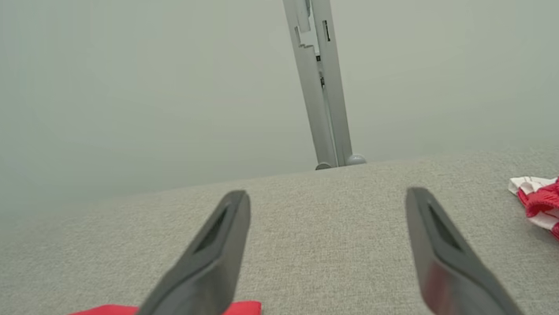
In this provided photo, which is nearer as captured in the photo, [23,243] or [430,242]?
[430,242]

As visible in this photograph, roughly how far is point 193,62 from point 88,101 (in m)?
0.24

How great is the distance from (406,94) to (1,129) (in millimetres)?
855

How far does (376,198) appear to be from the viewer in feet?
1.24

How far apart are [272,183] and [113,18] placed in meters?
0.49

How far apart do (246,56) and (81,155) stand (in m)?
0.43

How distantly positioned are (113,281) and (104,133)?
0.56 meters

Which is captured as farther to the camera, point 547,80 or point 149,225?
point 547,80

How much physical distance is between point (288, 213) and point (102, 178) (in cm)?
64.1

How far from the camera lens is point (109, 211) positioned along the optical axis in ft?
1.64

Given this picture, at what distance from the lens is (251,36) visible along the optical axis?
70.8 cm

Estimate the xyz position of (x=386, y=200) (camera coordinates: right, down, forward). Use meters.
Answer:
(0.104, 0.042, 0.367)

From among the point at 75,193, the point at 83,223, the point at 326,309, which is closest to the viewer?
the point at 326,309

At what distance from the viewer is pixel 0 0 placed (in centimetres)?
75.2

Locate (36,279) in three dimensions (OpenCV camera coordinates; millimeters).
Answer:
(-231, 117, 381)

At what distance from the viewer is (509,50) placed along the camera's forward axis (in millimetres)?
640

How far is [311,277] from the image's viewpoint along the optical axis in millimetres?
292

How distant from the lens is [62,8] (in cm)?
74.2

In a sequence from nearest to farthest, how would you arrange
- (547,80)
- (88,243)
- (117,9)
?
(88,243) < (547,80) < (117,9)

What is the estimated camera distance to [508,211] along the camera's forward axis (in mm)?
311

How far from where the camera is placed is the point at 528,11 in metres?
0.61

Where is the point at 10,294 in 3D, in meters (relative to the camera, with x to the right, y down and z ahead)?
(-0.248, 0.127, 0.370)

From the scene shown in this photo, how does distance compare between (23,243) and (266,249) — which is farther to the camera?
(23,243)
